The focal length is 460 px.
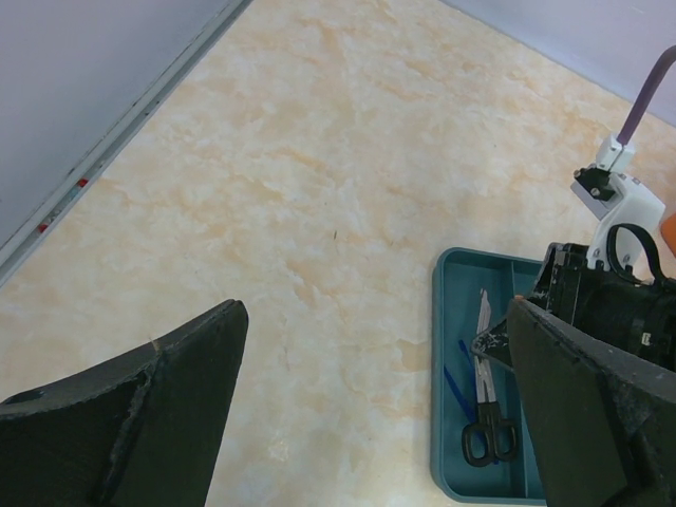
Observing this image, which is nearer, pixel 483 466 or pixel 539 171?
pixel 483 466

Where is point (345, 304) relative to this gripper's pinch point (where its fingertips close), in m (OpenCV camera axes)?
(-0.004, 0.027, 0.263)

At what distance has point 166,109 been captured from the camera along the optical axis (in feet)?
1.503

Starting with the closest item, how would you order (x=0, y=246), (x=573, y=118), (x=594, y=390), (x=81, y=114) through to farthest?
(x=594, y=390) → (x=0, y=246) → (x=81, y=114) → (x=573, y=118)

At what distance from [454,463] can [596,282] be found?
195mm

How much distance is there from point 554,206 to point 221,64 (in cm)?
39.5

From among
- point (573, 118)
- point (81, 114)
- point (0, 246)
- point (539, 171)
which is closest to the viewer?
point (0, 246)

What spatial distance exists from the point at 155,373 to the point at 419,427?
0.332 meters

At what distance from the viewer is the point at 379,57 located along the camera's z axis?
1.759 ft

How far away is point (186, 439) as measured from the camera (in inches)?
4.17

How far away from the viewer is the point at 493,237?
0.469 meters

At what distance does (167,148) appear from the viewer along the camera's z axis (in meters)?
0.442

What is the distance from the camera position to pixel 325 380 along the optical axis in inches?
15.11

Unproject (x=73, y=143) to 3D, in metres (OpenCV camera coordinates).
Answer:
(-0.240, -0.101, 0.434)

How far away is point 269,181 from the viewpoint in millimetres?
447

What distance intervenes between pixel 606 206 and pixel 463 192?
20.4 centimetres

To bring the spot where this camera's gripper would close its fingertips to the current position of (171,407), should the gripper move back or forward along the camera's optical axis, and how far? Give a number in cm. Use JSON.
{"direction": "back", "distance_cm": 5.0}

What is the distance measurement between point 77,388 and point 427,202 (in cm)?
41.9

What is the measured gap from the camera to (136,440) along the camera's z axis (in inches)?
3.34

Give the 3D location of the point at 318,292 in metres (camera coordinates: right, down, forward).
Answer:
(-0.016, 0.035, 0.412)

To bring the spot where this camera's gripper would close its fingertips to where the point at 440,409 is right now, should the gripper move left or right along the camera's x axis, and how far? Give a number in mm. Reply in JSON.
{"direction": "right", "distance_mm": 74}

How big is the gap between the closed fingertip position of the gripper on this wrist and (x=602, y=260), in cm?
20.8

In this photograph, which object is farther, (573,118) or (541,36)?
(541,36)

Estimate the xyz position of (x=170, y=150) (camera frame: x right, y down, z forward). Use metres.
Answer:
(-0.156, -0.097, 0.441)

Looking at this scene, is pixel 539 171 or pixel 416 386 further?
pixel 539 171

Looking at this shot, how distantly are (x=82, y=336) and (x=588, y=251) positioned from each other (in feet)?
1.228

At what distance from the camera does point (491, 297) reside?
439mm
